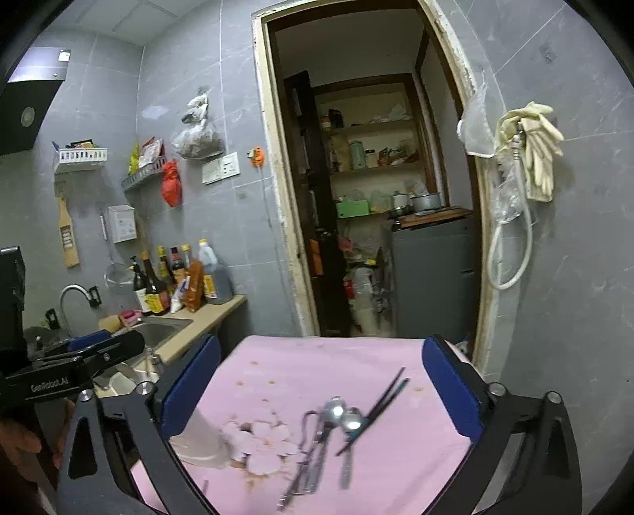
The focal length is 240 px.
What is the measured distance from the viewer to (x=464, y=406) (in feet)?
0.209

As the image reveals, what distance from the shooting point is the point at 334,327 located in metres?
1.729

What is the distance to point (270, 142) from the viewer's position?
74.8 centimetres

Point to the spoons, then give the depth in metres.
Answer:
(354, 421), 0.293 metres

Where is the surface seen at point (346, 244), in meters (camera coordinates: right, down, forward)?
(0.232, -0.187, 1.963)

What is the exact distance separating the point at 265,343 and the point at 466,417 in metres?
0.524

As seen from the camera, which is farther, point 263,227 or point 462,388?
point 263,227

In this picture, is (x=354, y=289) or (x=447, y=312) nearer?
(x=447, y=312)

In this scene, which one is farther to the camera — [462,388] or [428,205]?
[428,205]

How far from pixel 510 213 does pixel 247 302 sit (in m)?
0.960

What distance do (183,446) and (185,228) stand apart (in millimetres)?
887

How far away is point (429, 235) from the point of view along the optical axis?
1.041 m

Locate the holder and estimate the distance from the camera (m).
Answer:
(202, 440), 0.232 m

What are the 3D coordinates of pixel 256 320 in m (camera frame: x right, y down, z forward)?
(-0.250, 0.214, 0.949)

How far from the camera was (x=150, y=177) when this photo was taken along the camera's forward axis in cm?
81.5

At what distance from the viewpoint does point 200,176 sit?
0.830 metres

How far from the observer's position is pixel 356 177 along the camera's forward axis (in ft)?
6.401

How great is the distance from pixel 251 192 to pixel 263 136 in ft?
0.673

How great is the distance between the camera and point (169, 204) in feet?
2.730
